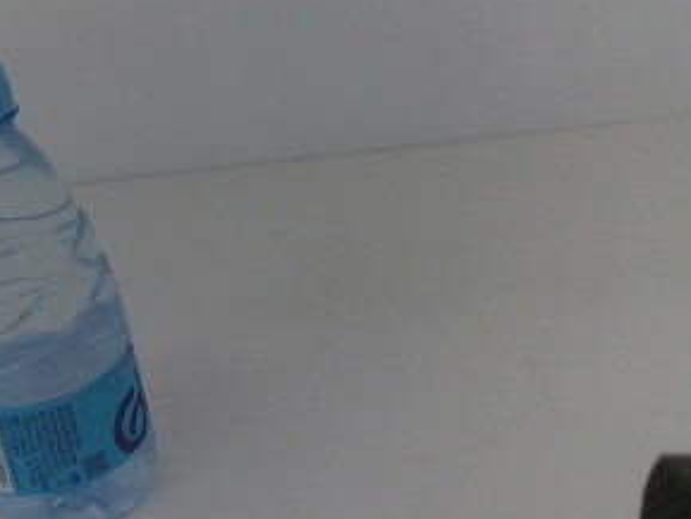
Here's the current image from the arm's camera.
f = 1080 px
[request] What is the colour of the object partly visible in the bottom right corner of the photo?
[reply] The object in the bottom right corner is black.
[request] Find the distance between the point at column 49, row 25 and the bottle at column 22, row 336.
[reply] 31.7 centimeters.
[request] Is it more than 120 centimeters from the camera to the point at column 252, row 53?
[reply] No.
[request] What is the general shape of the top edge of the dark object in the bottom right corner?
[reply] Rounded at its upper left.
[request] please estimate depth for the bottle at column 22, row 336
[reply] 33.5 centimeters.
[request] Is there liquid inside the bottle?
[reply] Yes, there is.
